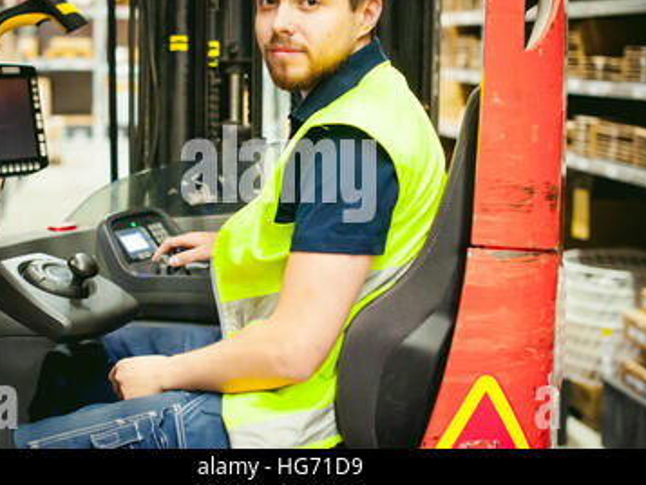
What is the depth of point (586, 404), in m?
3.451
